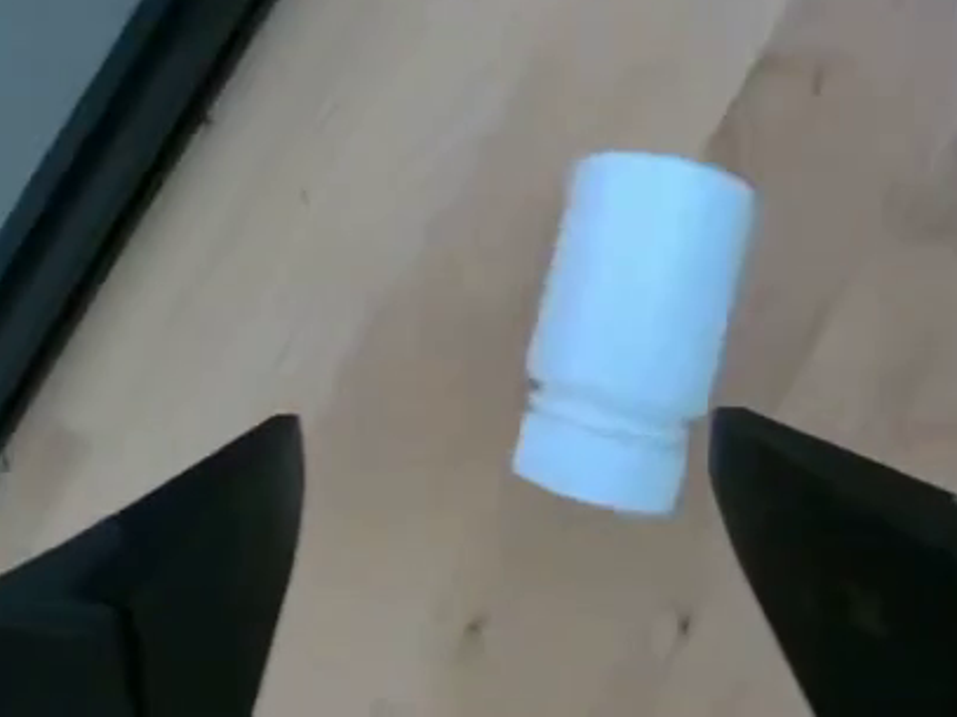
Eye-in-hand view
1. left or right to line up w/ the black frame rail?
Left, judging by the image.
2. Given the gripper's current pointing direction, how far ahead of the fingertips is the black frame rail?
I'd say 2.9 inches.
